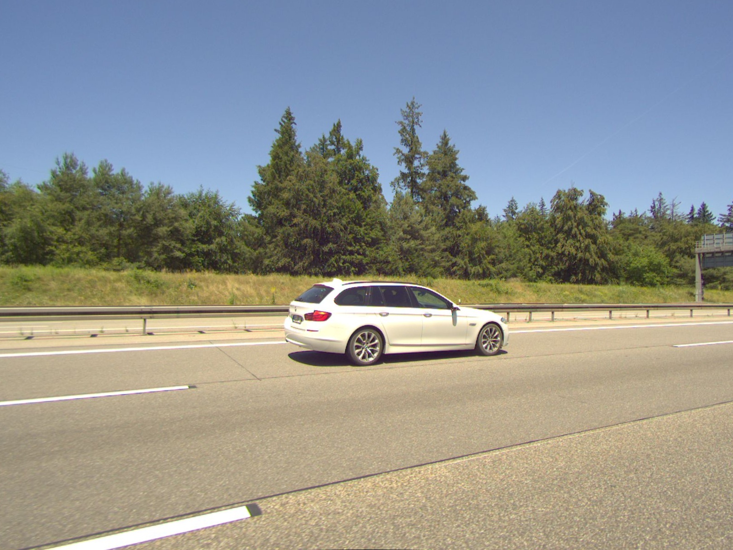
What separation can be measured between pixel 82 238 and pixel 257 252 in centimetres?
1898

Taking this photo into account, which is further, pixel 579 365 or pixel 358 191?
pixel 358 191

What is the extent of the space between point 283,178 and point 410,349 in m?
53.4

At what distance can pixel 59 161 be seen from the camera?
154ft

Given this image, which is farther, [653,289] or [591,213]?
[591,213]

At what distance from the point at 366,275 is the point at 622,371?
35555 mm

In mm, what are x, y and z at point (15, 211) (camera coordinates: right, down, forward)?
(-30636, -5344, 39869)

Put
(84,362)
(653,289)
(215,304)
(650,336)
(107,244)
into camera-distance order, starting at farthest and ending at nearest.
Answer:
(653,289) → (107,244) → (650,336) → (84,362) → (215,304)

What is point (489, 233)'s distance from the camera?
70028mm

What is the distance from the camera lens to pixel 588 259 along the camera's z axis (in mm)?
73101

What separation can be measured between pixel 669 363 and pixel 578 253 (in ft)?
231

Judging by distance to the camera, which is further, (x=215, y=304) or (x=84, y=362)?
(x=84, y=362)

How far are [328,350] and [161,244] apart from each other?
1965 inches

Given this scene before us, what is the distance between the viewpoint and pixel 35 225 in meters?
42.6

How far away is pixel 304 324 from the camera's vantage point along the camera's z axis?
7.47 metres

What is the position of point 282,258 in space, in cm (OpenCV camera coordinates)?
(-922, -177, 4995)

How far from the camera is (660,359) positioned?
893 centimetres

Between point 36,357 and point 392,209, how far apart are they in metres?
60.4

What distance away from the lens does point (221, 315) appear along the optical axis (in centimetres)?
693

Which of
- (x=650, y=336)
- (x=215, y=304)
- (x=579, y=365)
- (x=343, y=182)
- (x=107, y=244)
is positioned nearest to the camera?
(x=215, y=304)

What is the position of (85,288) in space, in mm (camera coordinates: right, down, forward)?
(-18785, 848, 30463)

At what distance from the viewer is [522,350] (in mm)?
9664

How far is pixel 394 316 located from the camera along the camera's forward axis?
27.6ft
